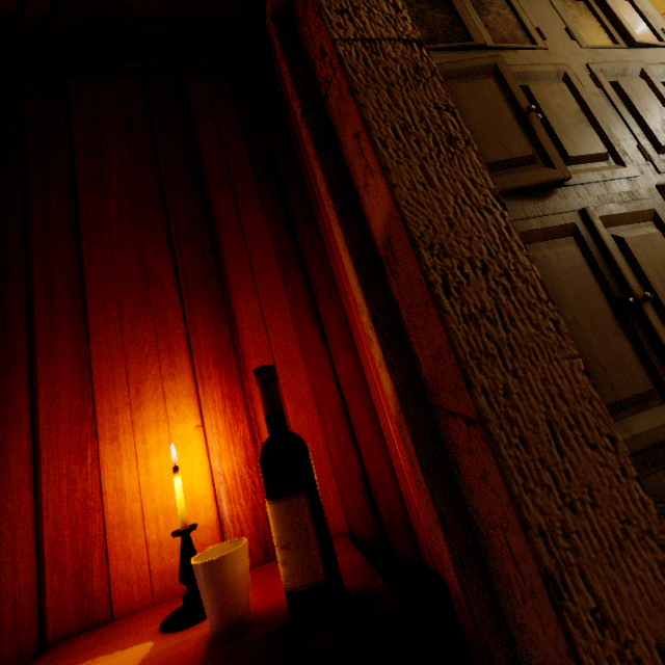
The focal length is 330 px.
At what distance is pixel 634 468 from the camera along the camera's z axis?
0.51 m

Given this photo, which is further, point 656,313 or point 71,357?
point 71,357

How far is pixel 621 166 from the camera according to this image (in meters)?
1.01

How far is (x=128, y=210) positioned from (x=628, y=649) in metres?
1.65

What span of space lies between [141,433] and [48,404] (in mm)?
288

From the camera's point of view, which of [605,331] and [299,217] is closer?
[605,331]

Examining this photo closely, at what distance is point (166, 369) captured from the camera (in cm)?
109

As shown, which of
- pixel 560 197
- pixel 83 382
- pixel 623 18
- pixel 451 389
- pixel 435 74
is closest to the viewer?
pixel 451 389

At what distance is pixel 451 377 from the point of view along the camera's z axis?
541 mm

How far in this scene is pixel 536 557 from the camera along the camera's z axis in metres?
0.45

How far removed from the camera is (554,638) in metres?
0.44

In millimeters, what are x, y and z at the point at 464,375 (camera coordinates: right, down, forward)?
(204, 67, 513)

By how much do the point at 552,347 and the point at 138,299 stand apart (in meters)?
1.20

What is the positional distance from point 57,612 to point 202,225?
4.02 feet

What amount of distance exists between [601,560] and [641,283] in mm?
738

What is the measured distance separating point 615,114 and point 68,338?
1.93m

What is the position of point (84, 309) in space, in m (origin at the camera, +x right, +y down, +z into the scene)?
(-0.83, -0.08, 1.11)

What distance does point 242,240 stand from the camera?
129cm

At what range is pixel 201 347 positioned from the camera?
3.71ft

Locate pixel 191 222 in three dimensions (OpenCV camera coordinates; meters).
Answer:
(-0.54, -0.42, 1.27)

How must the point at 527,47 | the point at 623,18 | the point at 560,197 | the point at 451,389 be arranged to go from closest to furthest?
the point at 451,389 → the point at 560,197 → the point at 527,47 → the point at 623,18

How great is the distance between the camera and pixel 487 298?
0.57 metres

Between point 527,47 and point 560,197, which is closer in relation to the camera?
point 560,197
